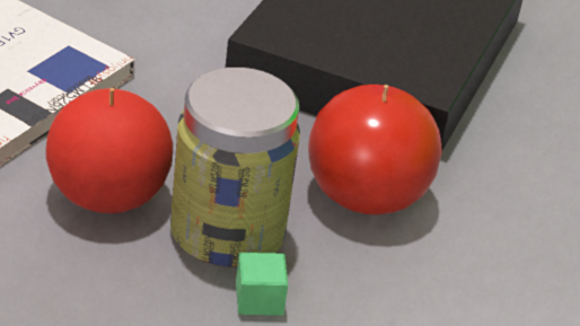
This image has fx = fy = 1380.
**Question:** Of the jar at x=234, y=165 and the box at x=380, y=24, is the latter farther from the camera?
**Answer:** Yes.

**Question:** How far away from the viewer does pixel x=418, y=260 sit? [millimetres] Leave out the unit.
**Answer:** 804

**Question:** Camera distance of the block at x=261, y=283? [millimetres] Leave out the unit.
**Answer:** 739

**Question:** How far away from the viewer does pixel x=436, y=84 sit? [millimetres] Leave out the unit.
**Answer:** 879

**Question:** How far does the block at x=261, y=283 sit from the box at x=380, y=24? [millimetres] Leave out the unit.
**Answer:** 257

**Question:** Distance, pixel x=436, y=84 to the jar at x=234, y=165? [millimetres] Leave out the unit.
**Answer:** 201

